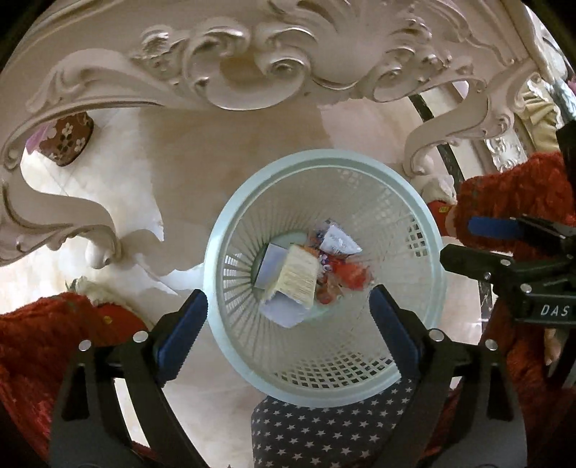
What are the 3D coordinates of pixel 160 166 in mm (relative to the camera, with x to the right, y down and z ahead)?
(-266, -141, 391)

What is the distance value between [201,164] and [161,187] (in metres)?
0.095

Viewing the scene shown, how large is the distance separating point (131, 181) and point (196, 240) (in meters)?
0.204

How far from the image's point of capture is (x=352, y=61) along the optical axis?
0.110 metres

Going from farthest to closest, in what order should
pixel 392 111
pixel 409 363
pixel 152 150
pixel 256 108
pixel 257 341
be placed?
pixel 392 111 > pixel 152 150 > pixel 257 341 > pixel 256 108 > pixel 409 363

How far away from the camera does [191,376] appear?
0.341 m

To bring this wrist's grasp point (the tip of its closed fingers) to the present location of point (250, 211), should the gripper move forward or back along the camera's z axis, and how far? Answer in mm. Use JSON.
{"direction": "forward", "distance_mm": 66}

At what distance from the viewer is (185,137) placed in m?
0.411

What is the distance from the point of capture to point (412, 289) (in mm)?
227

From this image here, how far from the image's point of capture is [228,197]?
407 millimetres

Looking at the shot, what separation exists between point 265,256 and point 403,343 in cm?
31.6

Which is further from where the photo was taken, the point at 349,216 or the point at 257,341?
the point at 349,216

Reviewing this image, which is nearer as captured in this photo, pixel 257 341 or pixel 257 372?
pixel 257 372

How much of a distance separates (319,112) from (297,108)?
0.057 metres

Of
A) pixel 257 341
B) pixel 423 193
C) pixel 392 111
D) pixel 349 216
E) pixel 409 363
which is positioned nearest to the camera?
pixel 409 363

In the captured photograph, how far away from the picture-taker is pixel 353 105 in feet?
1.662

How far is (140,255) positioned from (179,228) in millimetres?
100

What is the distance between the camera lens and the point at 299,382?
16.9 cm

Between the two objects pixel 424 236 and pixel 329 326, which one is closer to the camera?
pixel 424 236

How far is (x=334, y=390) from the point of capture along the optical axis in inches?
6.55

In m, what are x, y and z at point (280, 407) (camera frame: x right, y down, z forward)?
(-0.009, 0.221, 0.218)

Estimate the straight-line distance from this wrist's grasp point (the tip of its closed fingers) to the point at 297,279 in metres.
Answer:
0.114

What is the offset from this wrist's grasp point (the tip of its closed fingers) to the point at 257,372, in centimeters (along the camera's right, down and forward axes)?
(-2.5, 7.7, 2.2)

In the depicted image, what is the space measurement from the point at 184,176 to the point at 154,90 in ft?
1.087

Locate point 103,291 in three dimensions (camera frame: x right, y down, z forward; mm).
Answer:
(-335, 104, 287)

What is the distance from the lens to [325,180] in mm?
234

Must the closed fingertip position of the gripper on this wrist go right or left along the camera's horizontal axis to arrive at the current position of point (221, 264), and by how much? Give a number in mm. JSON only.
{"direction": "left", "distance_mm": 52}
